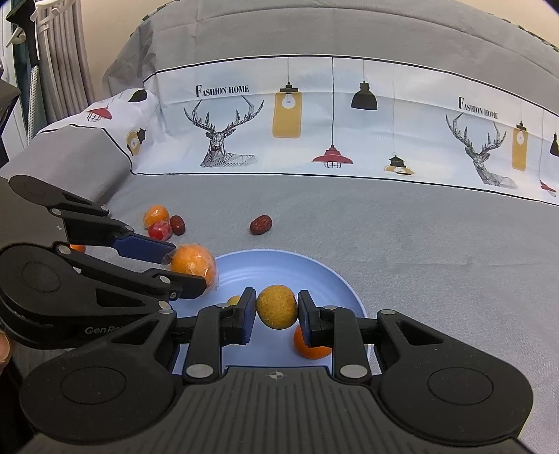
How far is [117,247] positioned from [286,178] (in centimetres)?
35.2

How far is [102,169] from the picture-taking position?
418 mm

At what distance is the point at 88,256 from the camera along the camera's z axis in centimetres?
10.7

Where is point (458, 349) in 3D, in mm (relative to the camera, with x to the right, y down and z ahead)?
(53, 33, 57)

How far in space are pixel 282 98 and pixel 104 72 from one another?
0.788m

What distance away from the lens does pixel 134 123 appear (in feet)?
1.633

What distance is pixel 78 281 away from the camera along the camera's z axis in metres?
0.087

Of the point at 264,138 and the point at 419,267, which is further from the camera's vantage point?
the point at 264,138

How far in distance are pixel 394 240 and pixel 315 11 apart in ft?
1.698

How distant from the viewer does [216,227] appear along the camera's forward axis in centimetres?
37.5

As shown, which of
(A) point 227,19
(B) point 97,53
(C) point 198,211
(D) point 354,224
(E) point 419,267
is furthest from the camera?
(B) point 97,53

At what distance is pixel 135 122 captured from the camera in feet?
1.642

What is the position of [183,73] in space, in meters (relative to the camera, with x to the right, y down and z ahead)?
(-0.227, -0.390, 0.520)

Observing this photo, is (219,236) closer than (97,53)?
Yes

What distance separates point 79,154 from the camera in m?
0.369

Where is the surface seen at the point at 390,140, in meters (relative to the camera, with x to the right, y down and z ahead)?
(0.248, -0.205, 0.511)

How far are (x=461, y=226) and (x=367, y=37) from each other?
0.441m

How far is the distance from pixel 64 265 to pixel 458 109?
2.314ft

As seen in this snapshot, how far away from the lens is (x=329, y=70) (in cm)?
48.6

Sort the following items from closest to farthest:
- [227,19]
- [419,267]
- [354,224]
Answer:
1. [419,267]
2. [354,224]
3. [227,19]

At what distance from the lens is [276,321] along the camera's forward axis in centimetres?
13.4

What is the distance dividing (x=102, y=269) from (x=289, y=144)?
1.624 ft
